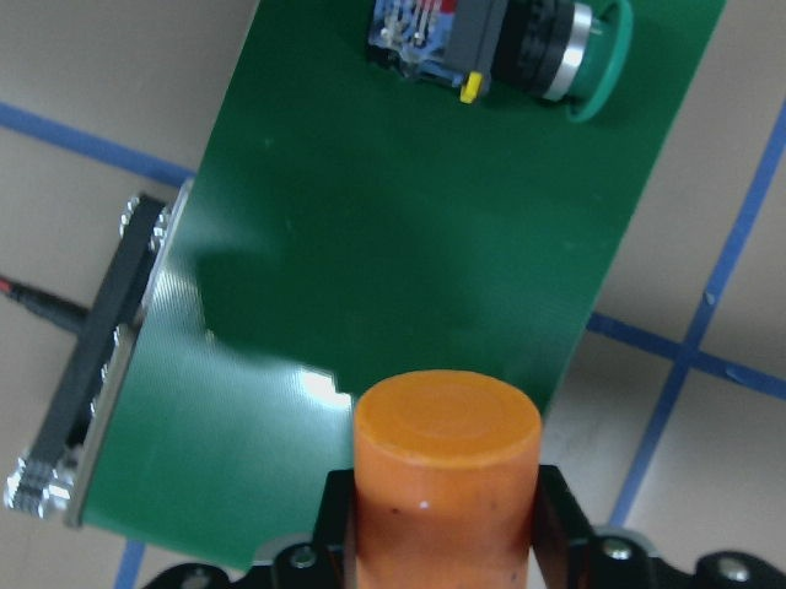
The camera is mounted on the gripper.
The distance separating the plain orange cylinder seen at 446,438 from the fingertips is 1.5 inches.
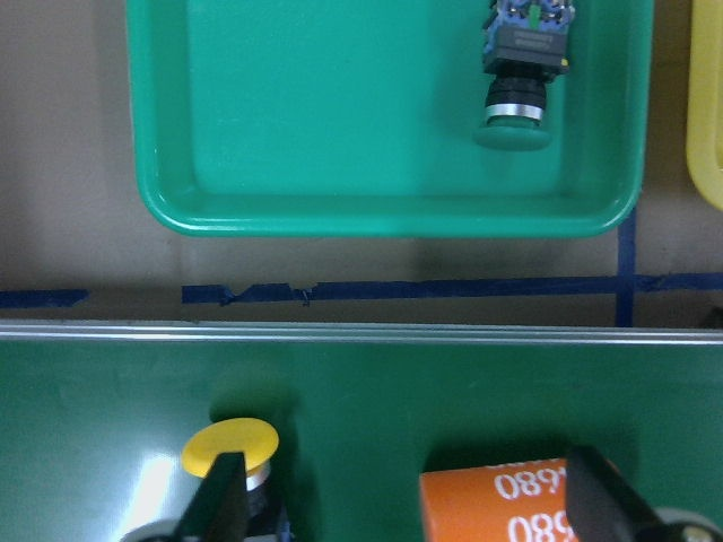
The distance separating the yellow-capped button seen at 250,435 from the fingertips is 3.4 inches.
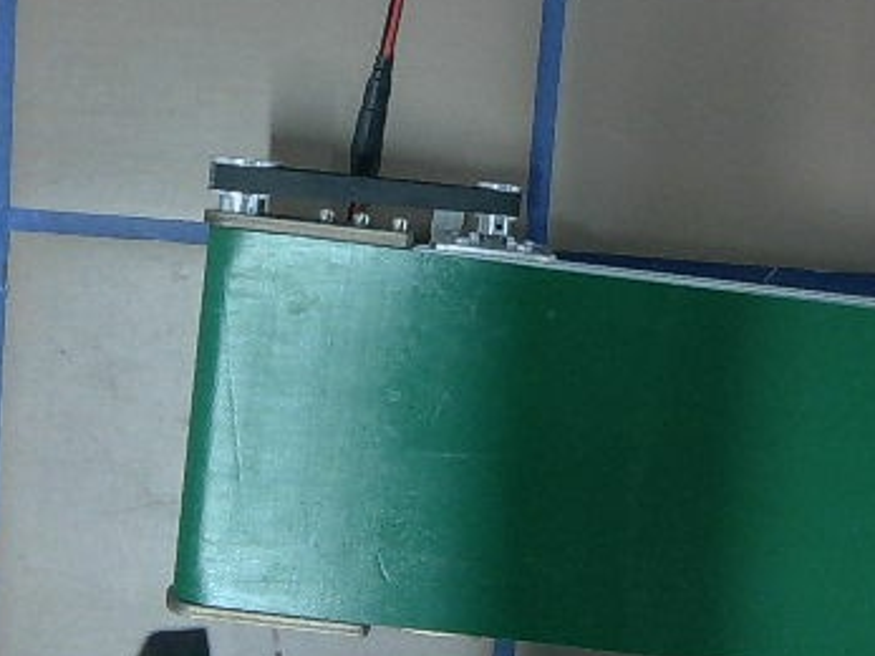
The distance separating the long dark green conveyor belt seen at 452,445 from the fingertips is 11.6 inches.
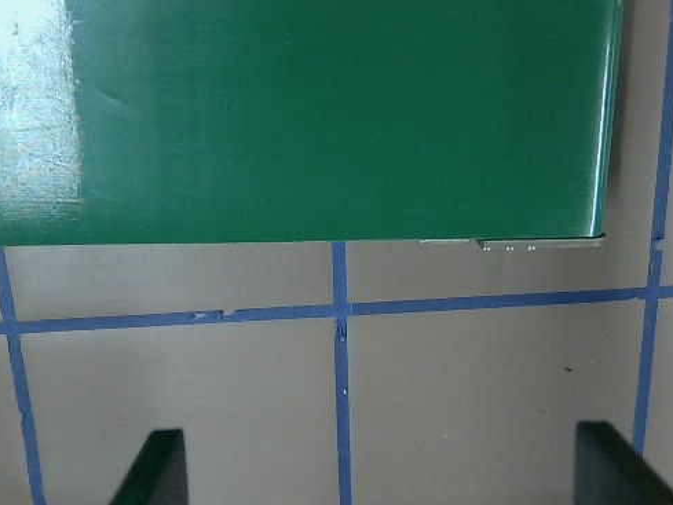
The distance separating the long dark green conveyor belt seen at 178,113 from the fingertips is 10.3 inches.
